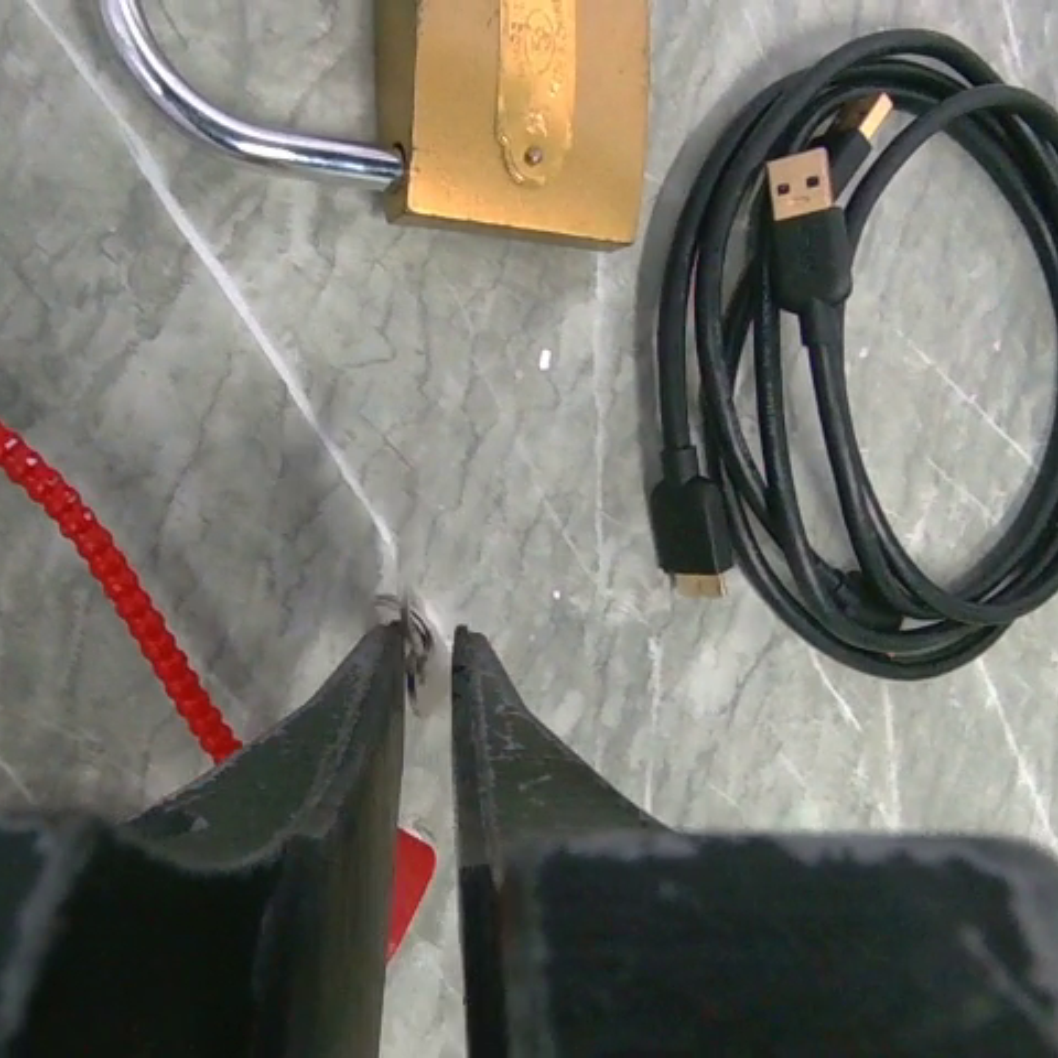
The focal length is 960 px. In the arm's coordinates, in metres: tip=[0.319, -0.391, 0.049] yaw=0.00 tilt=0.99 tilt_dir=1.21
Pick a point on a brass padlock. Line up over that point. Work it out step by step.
Brass padlock: at (508, 76)
Spot straight below the gripper: (354, 629)
Error right in the image: about 0.018 m
Error up in the image: about 0.099 m
Image right, in the arm's axes = (cos(yaw), sin(yaw)) = (cos(0.00), sin(0.00)) = (1.000, 0.000)
Image up, in the arm's axes = (-sin(yaw), cos(yaw)) = (0.000, 1.000)
Move = error right * image right + error up * image up = 0.018 * (1.000, 0.000) + 0.099 * (0.000, 1.000) = (0.018, 0.099) m
Target = tip + move = (0.319, -0.391) + (0.018, 0.099) = (0.337, -0.292) m
Length of the move = sqrt(0.018^2 + 0.099^2) = 0.101 m
Lined up before the move (within 0.02 m)? 0.101 >= 0.02, so no
